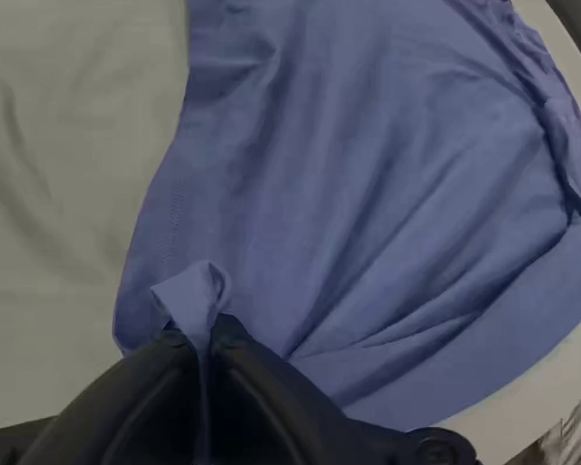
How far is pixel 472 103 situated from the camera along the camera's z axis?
0.285m

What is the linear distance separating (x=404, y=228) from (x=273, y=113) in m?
0.115

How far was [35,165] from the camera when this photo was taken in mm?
153

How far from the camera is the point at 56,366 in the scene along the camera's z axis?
136mm

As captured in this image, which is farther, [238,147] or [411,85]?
[411,85]

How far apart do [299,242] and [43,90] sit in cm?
19.3

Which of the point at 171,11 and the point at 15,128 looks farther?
the point at 171,11

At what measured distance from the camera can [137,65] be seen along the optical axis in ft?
0.619

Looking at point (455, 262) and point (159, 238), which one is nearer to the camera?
point (159, 238)

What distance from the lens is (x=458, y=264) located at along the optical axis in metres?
0.224

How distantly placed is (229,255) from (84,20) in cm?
21.3

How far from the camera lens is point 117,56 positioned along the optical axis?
7.26 inches

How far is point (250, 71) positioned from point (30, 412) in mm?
257

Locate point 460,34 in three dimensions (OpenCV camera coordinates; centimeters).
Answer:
(20.7, -20.6, 30.5)

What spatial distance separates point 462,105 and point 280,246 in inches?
9.04

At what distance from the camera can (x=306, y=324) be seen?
0.590 feet

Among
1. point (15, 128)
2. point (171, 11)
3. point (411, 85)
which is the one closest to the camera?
point (15, 128)

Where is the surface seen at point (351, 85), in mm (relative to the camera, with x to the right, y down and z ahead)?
(49, -106, 230)

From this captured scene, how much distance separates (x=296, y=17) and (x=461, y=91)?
0.173m

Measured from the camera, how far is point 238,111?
203 millimetres

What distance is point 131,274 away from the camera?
0.162 metres

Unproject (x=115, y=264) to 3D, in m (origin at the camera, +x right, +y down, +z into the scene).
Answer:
(-0.093, 0.020, 0.161)

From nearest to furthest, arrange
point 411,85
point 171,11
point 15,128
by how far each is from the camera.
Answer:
point 15,128 < point 171,11 < point 411,85
